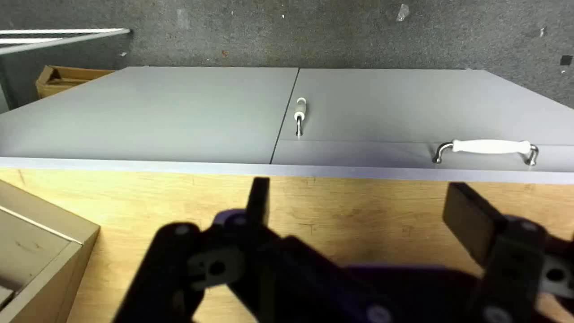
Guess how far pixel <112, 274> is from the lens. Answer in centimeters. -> 44.5
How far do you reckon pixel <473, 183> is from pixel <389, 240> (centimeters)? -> 11.0
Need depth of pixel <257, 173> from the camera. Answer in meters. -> 0.365
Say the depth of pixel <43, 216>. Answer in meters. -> 0.381
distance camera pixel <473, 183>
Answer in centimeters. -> 35.0
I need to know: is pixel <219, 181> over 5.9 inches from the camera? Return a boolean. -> true
